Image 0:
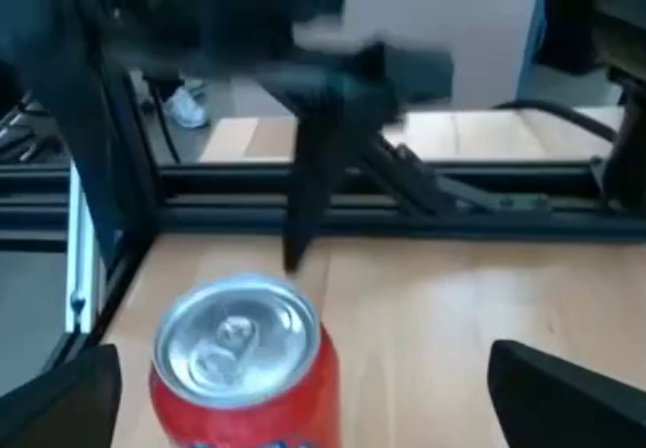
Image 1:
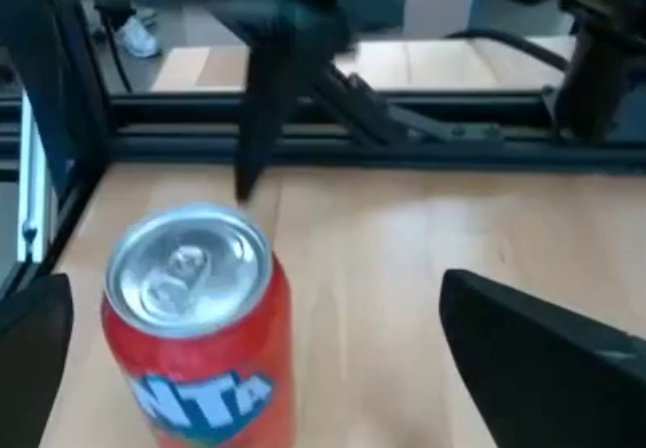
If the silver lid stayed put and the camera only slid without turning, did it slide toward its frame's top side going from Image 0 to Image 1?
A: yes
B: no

B

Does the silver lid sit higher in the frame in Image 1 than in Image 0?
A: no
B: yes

B

